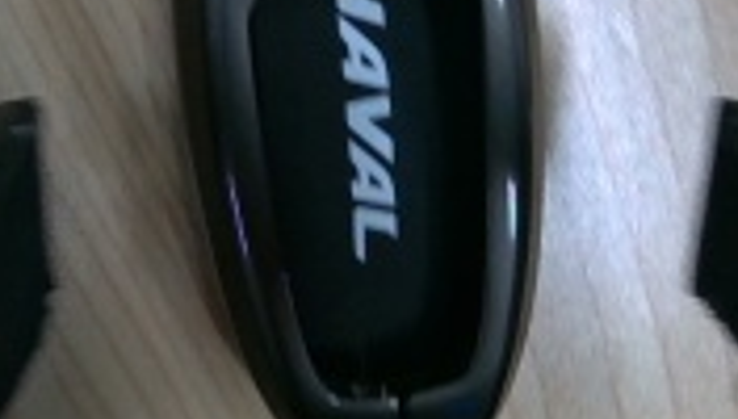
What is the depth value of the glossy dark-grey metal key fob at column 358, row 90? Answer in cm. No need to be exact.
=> 11cm
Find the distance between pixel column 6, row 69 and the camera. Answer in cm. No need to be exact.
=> 11cm
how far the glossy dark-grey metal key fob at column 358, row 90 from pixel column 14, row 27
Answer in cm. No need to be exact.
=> 4cm
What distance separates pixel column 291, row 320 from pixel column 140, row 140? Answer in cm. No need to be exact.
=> 3cm
